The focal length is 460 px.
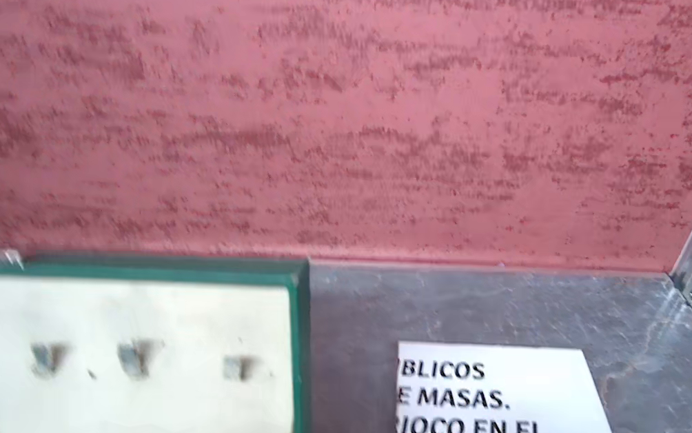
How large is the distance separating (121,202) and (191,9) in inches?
8.53

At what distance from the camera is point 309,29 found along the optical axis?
44.4cm

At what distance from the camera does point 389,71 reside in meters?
0.456

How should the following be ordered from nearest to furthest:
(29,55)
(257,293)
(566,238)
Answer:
1. (257,293)
2. (29,55)
3. (566,238)

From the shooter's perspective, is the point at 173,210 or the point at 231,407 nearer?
the point at 231,407

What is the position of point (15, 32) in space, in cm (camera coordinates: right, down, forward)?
(-28.3, -14.4, 46.9)

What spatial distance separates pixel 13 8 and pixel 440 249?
0.451m

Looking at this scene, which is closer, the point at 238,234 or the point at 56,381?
the point at 56,381

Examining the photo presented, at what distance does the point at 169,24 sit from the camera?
45.3 cm

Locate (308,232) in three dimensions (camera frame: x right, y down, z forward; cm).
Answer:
(-4.0, 2.0, 55.5)

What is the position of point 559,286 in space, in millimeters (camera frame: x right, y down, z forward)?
(245, 74, 496)

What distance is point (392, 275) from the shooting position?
1.690ft

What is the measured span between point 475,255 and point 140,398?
42.9cm

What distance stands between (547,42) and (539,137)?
0.287 ft

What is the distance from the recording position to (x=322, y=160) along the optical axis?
50.8cm

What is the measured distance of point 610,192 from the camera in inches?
19.68

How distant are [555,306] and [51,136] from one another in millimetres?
540

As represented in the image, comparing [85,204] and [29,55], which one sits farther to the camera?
[85,204]

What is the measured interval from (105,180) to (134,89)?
10.7cm

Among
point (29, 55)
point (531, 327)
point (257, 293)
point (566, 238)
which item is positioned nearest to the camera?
point (257, 293)

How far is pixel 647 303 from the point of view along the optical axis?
471mm

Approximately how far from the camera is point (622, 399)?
14.55 inches

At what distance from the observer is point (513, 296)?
0.483m
